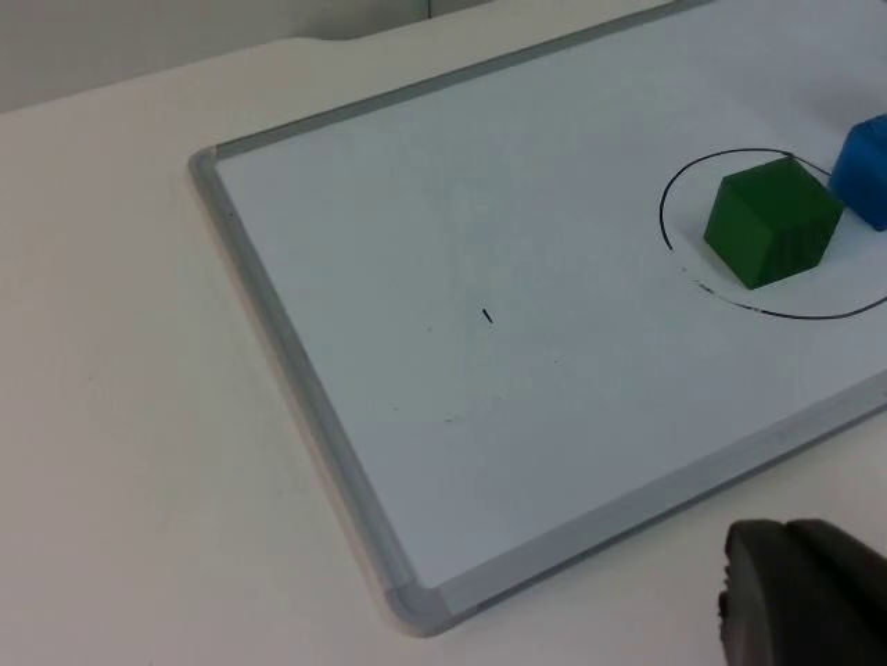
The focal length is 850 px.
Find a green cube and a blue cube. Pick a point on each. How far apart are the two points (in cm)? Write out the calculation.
Green cube: at (774, 218), depth ~ 47.2 cm
Blue cube: at (857, 183), depth ~ 51.4 cm
Offset across the image ~ 7.0 cm
Depth offset = 51.4 - 47.2 = 4.2 cm
Distance = sqrt(offset across the image**2 + depth offset**2) = sqrt(7.0**2 + 4.2**2) = 8.2 cm
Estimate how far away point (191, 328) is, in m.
0.511
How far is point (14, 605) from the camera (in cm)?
40.2
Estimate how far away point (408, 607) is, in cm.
39.2
